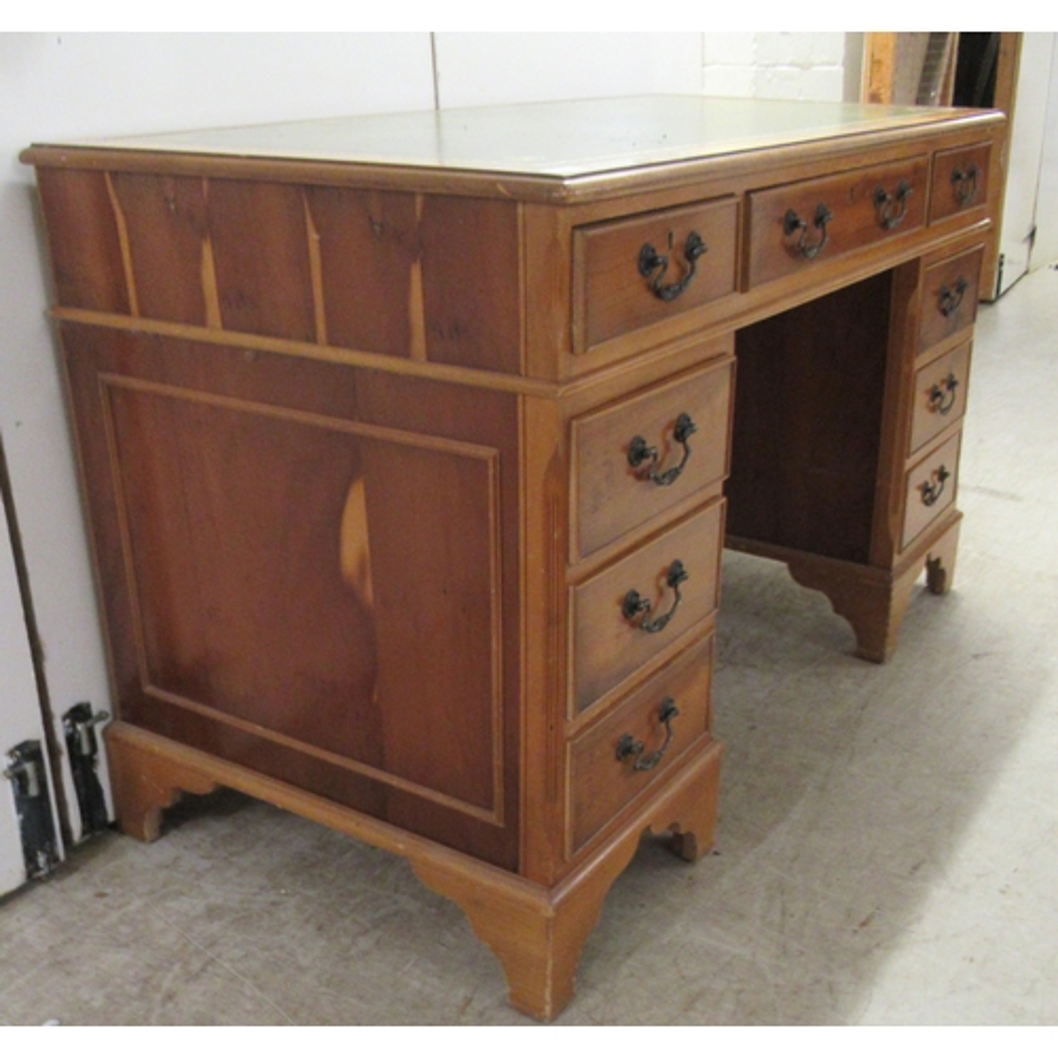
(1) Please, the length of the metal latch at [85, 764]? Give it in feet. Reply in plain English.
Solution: 0.5 ft.
